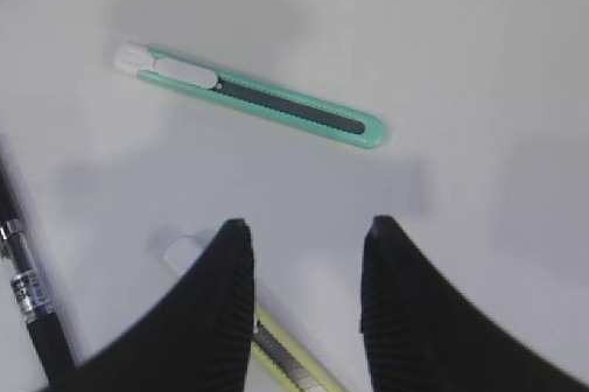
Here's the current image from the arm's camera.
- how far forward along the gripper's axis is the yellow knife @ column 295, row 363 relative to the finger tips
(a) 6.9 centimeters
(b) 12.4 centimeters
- (a)
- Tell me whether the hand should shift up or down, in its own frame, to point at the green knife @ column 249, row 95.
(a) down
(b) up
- (a)
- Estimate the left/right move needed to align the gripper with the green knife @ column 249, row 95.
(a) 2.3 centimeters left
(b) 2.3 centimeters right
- (a)
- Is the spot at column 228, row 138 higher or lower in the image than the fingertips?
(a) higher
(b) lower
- (a)
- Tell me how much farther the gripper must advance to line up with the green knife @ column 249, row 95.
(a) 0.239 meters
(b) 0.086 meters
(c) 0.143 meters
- (c)
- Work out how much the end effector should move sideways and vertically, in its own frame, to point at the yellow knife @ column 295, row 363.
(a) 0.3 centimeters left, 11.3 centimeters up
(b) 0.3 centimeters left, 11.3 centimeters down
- (b)
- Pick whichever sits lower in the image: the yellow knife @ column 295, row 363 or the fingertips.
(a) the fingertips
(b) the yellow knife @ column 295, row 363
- (b)
